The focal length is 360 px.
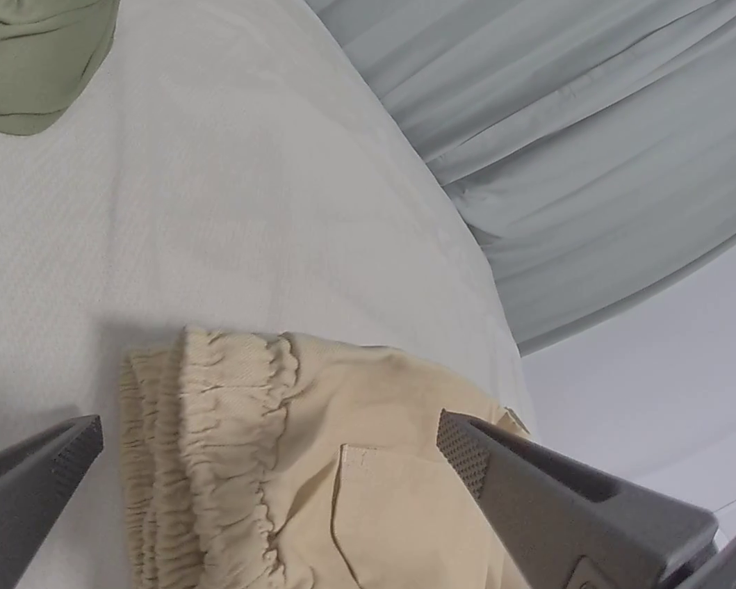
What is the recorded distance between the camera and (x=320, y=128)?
364 millimetres

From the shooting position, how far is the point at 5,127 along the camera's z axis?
74 mm

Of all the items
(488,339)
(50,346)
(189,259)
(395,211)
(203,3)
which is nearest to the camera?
(50,346)

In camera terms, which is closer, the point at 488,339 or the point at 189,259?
the point at 189,259

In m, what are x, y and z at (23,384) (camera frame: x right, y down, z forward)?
(-0.091, 0.029, 0.069)

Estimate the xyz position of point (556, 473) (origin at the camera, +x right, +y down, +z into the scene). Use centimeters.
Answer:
(4.0, 3.7, 7.1)

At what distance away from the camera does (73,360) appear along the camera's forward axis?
0.281ft

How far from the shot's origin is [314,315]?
0.21m

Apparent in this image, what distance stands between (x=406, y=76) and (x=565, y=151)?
66.5 centimetres

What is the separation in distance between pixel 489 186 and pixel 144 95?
137.9 centimetres

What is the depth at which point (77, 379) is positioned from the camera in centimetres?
8.5

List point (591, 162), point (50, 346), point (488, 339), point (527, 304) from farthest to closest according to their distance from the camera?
point (527, 304) > point (591, 162) > point (488, 339) > point (50, 346)

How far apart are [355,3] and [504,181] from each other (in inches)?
32.59

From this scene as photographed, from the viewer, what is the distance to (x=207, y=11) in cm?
24.6

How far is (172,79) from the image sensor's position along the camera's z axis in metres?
0.17

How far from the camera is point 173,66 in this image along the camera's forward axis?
6.90 inches

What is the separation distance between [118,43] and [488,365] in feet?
2.16

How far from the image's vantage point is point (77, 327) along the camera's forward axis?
9.0 centimetres

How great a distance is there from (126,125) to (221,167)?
2.43 inches

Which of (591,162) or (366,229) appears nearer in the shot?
(366,229)

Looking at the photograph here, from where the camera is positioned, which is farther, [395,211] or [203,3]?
[395,211]

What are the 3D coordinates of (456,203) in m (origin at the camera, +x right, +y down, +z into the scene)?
(0.354, -0.343, 1.399)

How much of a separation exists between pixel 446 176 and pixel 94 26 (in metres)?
1.31
